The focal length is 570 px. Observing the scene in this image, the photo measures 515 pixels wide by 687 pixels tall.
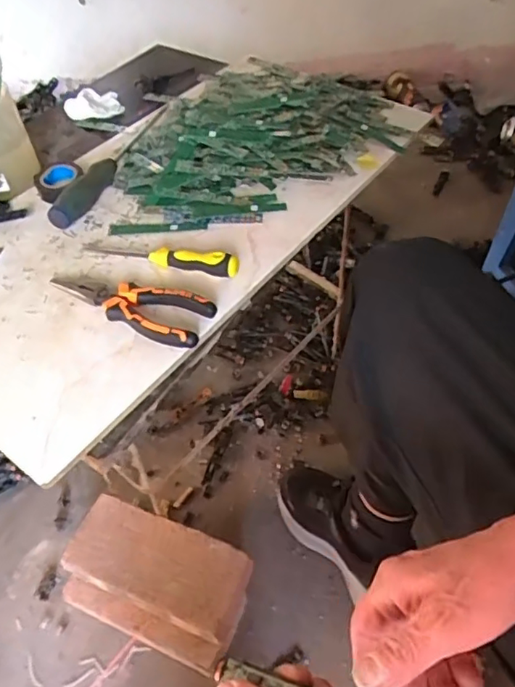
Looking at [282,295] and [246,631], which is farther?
[282,295]

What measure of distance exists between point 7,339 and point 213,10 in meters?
0.980

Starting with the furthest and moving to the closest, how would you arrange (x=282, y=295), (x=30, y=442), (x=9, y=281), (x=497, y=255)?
1. (x=282, y=295)
2. (x=497, y=255)
3. (x=9, y=281)
4. (x=30, y=442)

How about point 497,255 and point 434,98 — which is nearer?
point 497,255

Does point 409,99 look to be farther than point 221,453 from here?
Yes

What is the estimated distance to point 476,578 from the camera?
1.053ft

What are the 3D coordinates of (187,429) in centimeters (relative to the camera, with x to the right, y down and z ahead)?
(-11.3, 13.8, 93.2)

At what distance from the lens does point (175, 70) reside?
0.790 m

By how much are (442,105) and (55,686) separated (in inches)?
45.53

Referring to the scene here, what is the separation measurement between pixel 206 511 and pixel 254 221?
0.469m

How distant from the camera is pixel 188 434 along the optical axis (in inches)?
36.50

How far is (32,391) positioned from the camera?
1.516 ft

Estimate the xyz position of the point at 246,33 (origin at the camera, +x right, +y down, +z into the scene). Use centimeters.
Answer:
(-2.3, -67.7, 121.4)

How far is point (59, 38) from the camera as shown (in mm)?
1278

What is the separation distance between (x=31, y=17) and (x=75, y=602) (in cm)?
120.0

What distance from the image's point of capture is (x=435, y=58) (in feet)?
3.519

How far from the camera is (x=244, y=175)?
585 millimetres

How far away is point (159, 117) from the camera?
67.9 cm

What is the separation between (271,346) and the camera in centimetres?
98.5

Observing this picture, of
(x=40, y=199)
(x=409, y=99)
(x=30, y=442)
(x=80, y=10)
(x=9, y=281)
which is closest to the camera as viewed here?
(x=30, y=442)

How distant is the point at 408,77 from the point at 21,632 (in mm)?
1140

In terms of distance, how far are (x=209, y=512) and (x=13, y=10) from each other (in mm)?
1160

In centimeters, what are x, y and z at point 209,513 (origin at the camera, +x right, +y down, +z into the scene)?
(-7.0, 24.8, 84.7)
